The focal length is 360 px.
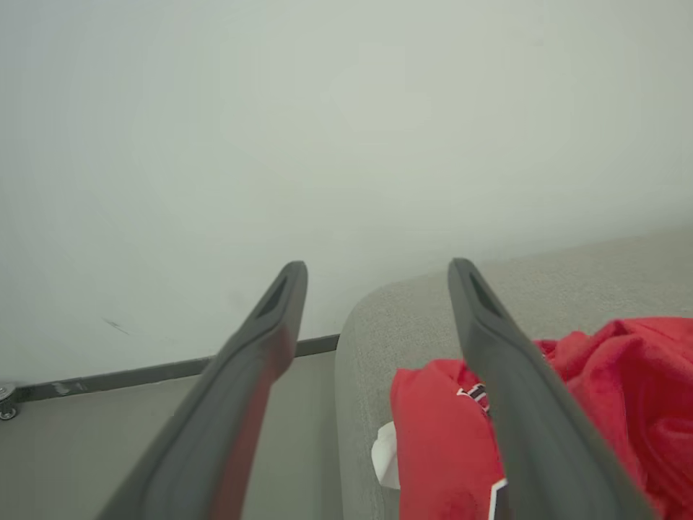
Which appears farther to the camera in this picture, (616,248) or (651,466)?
(616,248)

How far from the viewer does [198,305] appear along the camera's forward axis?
79.3 centimetres

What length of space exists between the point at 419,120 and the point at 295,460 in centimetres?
66.4

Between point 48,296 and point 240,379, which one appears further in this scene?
point 48,296

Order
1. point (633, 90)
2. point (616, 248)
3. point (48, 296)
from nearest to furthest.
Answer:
point (616, 248), point (633, 90), point (48, 296)

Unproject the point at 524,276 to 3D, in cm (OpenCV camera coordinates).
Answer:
(22.7, 2.1, 45.0)

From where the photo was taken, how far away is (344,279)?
79.3cm

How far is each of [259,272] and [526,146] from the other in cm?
58.5

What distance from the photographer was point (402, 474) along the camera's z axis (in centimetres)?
22.7

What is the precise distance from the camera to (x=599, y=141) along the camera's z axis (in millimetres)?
665

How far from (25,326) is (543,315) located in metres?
0.999

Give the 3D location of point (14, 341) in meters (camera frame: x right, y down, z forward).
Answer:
(-0.742, 0.182, 0.795)

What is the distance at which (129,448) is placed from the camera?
73.9 centimetres

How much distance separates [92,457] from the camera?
73.3 cm

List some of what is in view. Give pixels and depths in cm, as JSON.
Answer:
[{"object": "wall", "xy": [359, 109], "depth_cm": 60.7}]

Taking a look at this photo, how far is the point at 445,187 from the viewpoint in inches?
27.42

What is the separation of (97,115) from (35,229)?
26.8 centimetres

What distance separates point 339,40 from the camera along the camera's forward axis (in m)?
0.551
